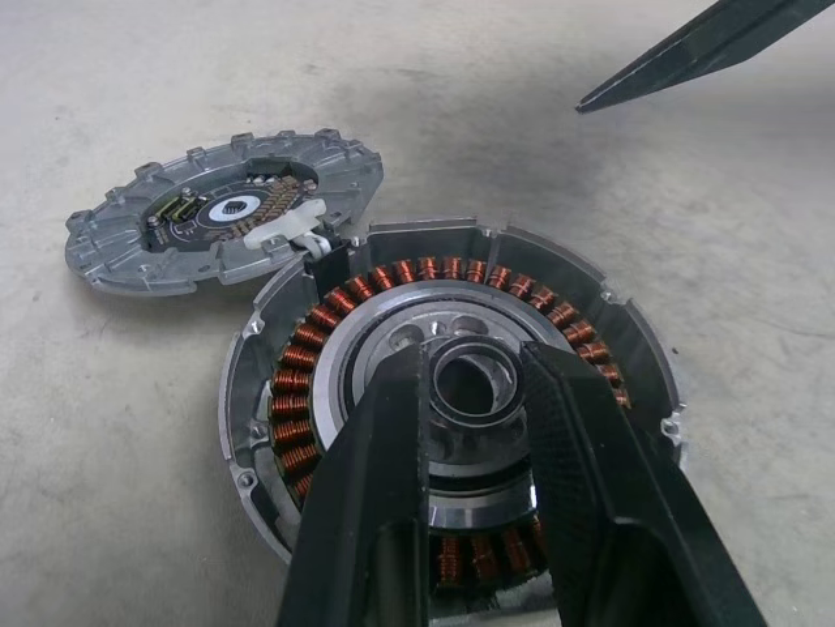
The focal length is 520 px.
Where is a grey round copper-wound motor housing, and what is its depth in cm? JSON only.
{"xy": [108, 251], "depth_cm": 13.1}
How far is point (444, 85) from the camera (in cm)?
22.2
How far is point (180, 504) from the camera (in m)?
0.110
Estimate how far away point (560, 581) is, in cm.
7.5
